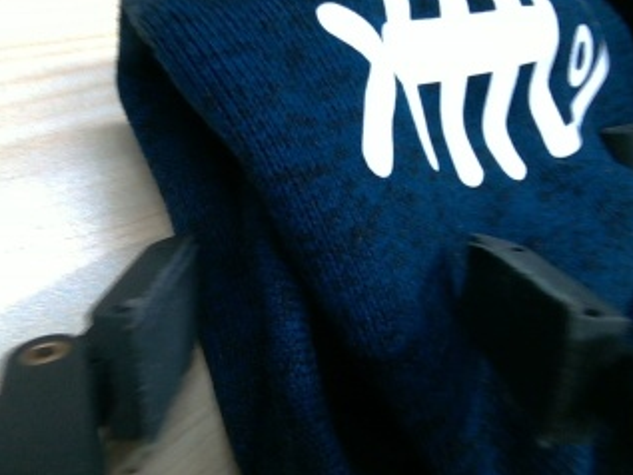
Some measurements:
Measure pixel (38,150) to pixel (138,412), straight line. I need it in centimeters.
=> around 7.4cm
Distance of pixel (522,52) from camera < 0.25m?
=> yes
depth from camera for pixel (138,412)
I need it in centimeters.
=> around 6.1cm
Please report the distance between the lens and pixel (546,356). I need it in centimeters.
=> around 6.9cm
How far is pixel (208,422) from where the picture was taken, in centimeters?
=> around 9.6cm
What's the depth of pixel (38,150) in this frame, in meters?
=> around 0.101m
